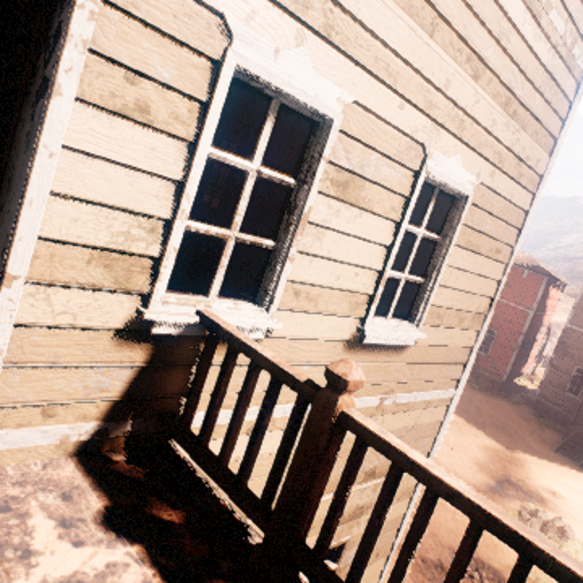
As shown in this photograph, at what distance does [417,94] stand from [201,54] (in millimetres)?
1827

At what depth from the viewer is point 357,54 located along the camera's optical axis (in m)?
3.28

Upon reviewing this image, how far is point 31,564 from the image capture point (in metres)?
2.23

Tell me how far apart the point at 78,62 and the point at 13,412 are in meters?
1.69

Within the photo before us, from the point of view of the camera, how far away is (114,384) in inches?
119

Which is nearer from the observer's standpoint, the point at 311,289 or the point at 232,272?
the point at 311,289

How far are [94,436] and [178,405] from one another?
0.53 m

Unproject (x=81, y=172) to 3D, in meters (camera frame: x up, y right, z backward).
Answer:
(0.55, -0.95, -2.50)

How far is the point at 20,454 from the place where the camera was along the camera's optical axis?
2811mm

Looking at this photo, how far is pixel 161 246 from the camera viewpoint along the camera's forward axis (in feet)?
9.49

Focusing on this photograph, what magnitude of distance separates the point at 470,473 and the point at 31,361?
644 inches

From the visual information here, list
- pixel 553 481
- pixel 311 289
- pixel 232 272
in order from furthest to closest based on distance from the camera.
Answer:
pixel 553 481 > pixel 232 272 > pixel 311 289

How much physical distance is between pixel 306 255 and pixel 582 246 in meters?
79.2

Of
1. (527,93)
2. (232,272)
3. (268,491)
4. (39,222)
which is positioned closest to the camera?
(39,222)

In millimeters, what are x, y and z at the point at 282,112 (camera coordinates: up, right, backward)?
(3075, -125, -8948)

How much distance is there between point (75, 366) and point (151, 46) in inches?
64.7

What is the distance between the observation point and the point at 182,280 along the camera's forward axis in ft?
24.2

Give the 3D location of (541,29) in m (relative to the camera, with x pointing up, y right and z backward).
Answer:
(2.45, 2.34, -4.62)

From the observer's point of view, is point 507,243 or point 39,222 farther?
point 507,243

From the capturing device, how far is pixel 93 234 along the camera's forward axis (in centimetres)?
263

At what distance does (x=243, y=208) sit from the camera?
3215 millimetres

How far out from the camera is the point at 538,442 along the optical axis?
21.7 m

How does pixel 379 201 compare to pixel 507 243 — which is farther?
pixel 507 243
